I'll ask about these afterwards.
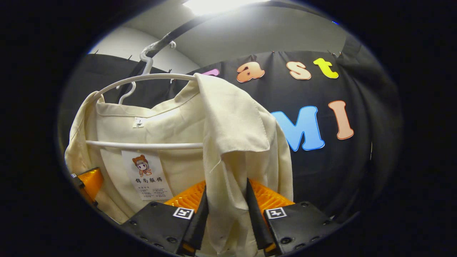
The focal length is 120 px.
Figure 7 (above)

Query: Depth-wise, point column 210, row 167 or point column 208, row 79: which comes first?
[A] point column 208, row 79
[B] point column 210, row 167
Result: B
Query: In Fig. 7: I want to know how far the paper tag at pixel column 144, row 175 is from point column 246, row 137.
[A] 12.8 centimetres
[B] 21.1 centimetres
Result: A
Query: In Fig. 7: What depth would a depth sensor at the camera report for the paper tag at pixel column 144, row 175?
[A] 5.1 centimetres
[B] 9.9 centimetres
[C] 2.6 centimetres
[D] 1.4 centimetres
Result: B
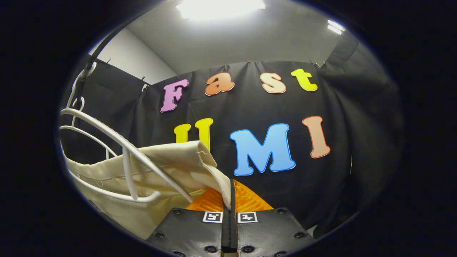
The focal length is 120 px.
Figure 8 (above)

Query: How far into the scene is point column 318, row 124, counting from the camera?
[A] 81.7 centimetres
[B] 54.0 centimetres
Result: B
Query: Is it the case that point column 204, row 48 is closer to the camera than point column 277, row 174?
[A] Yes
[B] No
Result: B
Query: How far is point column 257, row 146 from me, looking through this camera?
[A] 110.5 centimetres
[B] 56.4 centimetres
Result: B
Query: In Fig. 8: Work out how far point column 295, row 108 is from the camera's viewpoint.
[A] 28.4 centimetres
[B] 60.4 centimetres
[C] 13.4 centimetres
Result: B
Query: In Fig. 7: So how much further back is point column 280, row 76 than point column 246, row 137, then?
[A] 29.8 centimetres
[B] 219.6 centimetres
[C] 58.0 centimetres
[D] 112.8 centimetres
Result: C
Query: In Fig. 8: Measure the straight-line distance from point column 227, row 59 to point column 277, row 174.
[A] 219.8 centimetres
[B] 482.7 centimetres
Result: A
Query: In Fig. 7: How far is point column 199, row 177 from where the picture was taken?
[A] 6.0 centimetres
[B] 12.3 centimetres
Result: B
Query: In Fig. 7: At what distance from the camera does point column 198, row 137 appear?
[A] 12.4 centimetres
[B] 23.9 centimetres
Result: A
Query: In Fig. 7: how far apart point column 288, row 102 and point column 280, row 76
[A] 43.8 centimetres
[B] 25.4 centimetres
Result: B
